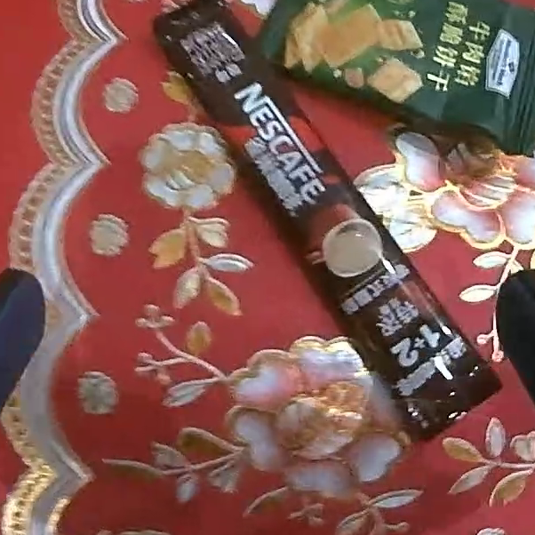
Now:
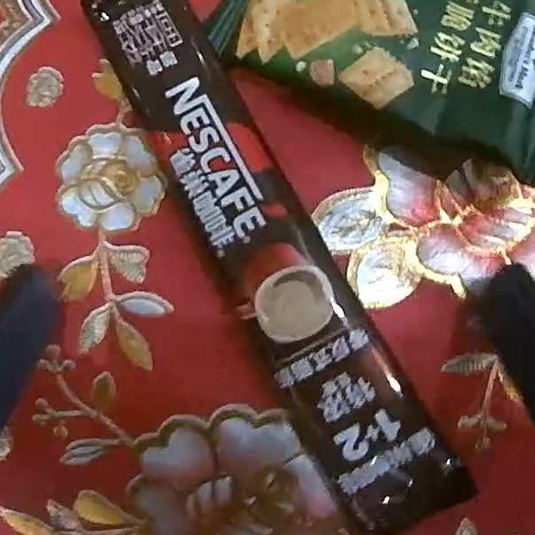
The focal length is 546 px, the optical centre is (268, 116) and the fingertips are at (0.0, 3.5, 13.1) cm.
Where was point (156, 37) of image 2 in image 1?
[221, 53]
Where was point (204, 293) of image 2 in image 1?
[277, 249]
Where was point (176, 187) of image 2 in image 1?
[250, 167]
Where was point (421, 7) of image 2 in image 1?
[424, 27]
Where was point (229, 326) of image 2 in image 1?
[300, 272]
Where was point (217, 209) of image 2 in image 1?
[287, 181]
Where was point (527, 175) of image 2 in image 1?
[510, 148]
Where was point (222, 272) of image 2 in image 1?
[293, 229]
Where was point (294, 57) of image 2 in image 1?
[332, 66]
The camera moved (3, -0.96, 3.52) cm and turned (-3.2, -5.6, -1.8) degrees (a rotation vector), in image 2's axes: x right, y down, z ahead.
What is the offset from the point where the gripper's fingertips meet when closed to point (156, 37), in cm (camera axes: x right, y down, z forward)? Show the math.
In image 1: (221, 53)
Lens distortion: small
Corrected for the turn = (221, 53) rotated by (3.2, 5.6, 1.8) degrees = (277, 22)
Shift in x = 277 - 156 = 121 px
Pixels from centre = 277 - 268 = 9 px
Depth = (focal length * move right - pixels from centre * move ahead) / shift = (546 * 3 - 9 * 3.52) / 121 = (1638 - 31.68) / 121 = 1606.32 / 121 = 13.3 cm
Right of the camera = (x - centre x) * depth / focal length = (156 - 268) * 13.3 / 546 = -2.7 cm
Down from the camera = (y - centre y) * depth / focal length = (37 - 116) * 13.3 / 546 = -1.9 cm
From the fingertips = (right, down, depth) - fingertips = (-2.7, -1.9, 13.3) - (0.0, 3.5, 13.1) = (-2.7, -5.4, 0.2) cm
Between the fingers? no
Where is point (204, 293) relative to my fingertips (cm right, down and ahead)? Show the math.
In image 1: (277, 249)
Lens distortion: small
Corrected for the turn = (277, 249) rotated by (3.2, 5.6, 1.8) degrees = (327, 219)
Shift in x = 327 - 204 = 123 px
Pixels from centre = 327 - 268 = 59 px
Depth = (focal length * move right - pixels from centre * move ahead) / shift = (546 * 3 - 59 * 3.52) / 123 = (1638 - 207.68) / 123 = 1430.32 / 123 = 11.6 cm
Right of the camera = (x - centre x) * depth / focal length = (204 - 268) * 11.6 / 546 = -1.4 cm
Down from the camera = (y - centre y) * depth / focal length = (293 - 116) * 11.6 / 546 = 3.8 cm
From the fingertips = (right, down, depth) - fingertips = (-1.4, 3.8, 11.6) - (0.0, 3.5, 13.1) = (-1.4, 0.3, -1.5) cm
Between the fingers? yes
